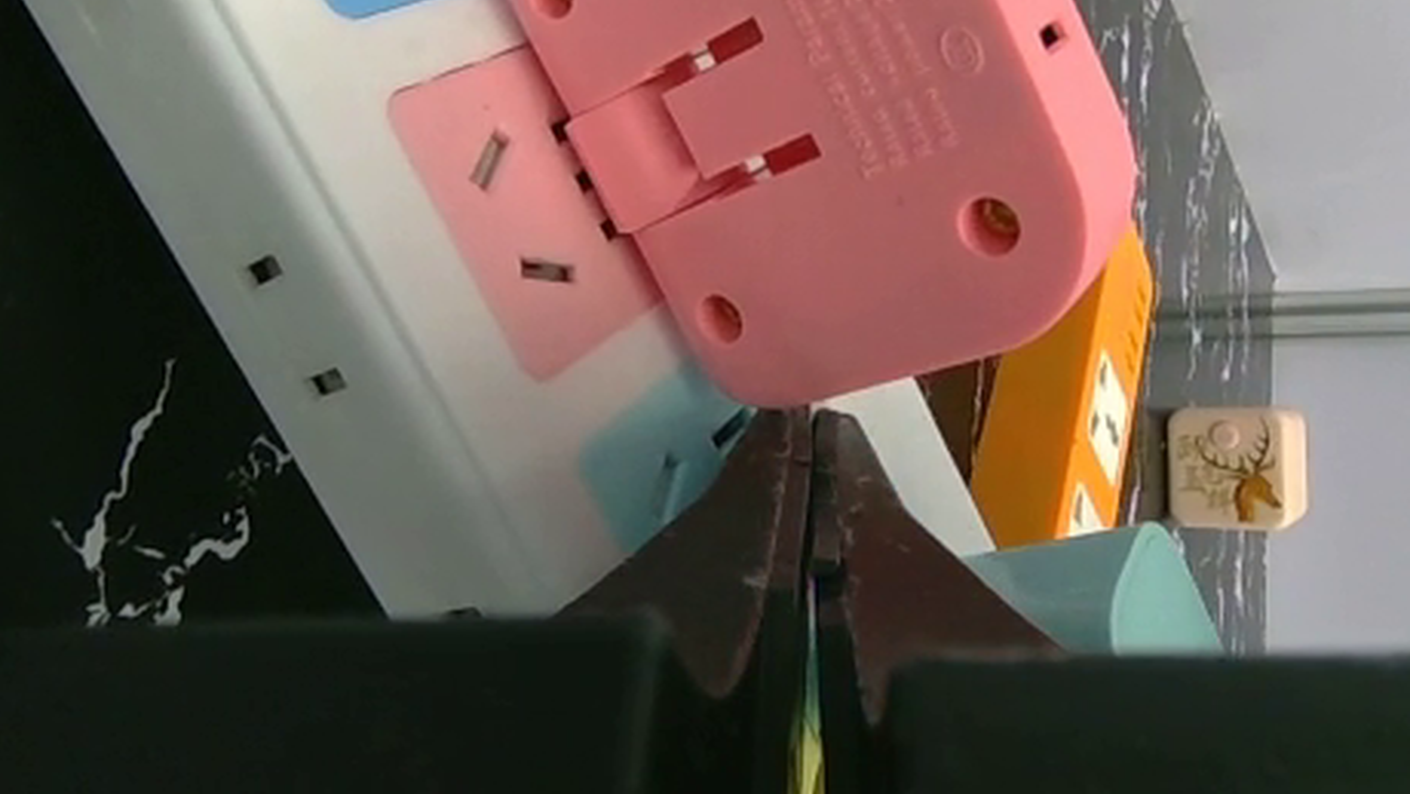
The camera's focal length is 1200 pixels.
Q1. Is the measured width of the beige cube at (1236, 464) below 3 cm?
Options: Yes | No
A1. No

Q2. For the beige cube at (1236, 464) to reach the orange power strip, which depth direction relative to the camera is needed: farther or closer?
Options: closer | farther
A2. closer

